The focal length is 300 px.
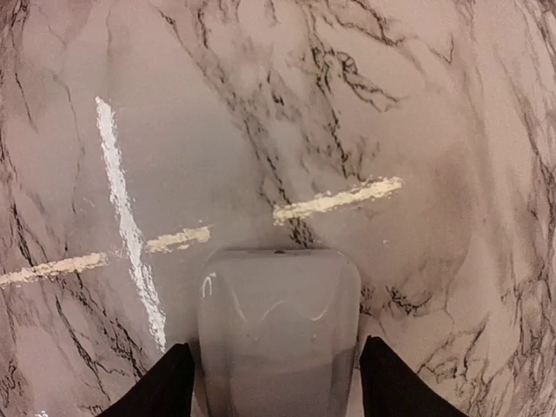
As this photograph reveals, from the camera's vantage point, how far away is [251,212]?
95 mm

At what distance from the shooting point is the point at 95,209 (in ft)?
0.295

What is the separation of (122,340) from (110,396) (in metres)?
0.031

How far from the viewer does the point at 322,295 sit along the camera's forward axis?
0.077 meters

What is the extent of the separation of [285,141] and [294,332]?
0.058 metres

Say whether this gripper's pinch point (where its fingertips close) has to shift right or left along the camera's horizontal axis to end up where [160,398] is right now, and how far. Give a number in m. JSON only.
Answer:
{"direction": "left", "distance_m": 0.031}

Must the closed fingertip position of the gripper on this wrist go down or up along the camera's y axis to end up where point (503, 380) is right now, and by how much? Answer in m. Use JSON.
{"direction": "down", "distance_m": 0.045}

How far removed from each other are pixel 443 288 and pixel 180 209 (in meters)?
0.103

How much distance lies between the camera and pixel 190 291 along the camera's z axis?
3.70 inches

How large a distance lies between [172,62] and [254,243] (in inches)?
2.64

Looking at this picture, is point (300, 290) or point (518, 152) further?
point (518, 152)

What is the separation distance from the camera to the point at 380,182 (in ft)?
0.322

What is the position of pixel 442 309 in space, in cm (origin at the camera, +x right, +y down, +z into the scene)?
(6.9, 4.2, 10.3)

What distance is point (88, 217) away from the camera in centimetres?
9.0

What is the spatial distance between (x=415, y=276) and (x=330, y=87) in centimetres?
7.5

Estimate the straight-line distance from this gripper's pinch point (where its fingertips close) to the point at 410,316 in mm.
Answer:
53

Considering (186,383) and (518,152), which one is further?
(518,152)

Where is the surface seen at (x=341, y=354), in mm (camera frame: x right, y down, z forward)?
(20, 43, 78)

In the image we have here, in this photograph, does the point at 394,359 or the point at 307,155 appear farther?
the point at 307,155

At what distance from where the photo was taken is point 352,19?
0.095 metres

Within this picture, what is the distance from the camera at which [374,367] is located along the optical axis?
8.1cm

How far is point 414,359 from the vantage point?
0.103m

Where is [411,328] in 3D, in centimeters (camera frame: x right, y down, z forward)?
(5.5, 4.8, 10.2)

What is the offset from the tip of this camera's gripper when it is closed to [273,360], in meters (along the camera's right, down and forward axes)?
(-0.002, -0.009, -0.019)
